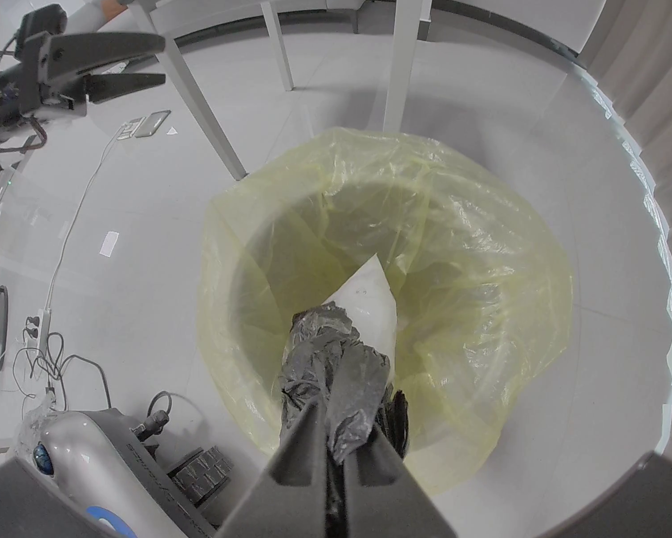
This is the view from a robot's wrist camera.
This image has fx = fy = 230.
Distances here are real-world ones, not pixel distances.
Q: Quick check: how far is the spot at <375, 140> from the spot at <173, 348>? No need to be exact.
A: 20 inches
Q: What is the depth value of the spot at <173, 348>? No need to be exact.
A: 16 inches
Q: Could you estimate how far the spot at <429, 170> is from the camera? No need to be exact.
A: 7 inches
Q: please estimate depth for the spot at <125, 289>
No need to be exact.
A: 18 inches
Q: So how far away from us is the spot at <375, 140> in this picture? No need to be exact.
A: 7 inches
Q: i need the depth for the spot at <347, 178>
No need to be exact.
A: 7 inches
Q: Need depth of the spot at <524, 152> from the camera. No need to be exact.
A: 19 inches
